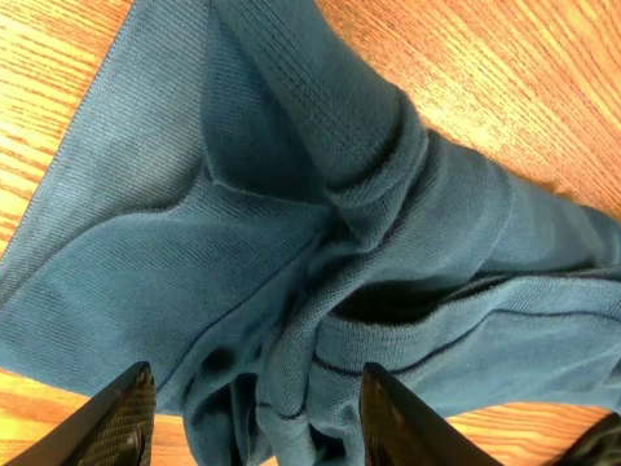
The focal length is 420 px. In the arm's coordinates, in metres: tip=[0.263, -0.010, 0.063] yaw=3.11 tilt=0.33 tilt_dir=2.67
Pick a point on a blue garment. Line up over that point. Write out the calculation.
Blue garment: pixel (267, 241)
Where the gripper would land: (200, 220)
Offset right in the picture: about 0.024 m
Offset up in the picture: about -0.012 m
Picture right, in the arm's axes = (cos(yaw), sin(yaw)) = (cos(3.11), sin(3.11)) = (-1.000, 0.032)
Picture up, in the arm's axes = (-sin(yaw), cos(yaw)) = (-0.032, -1.000)
Move = offset right * picture right + offset up * picture up = 0.024 * (-1.000, 0.032) + (-0.012) * (-0.032, -1.000) = (-0.024, 0.013) m
New position = tip + move = (0.263, -0.010) + (-0.024, 0.013) = (0.239, 0.003) m
Distance to move = sqrt((-0.024)^2 + 0.013^2) = 0.027 m
Lined up already (within 0.02 m)? 0.027 >= 0.02, so no
